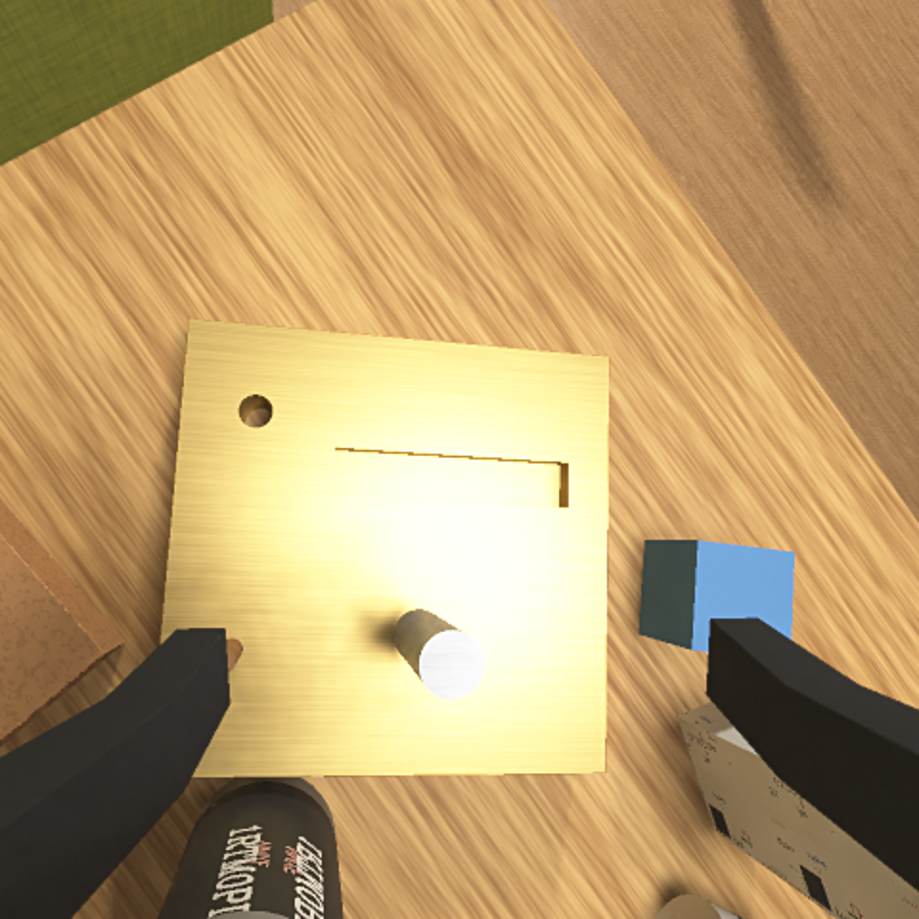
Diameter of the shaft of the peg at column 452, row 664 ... 0.023 m
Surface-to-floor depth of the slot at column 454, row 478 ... 0.011 m
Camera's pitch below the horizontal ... 76°
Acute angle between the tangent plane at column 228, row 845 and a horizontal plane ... 90°
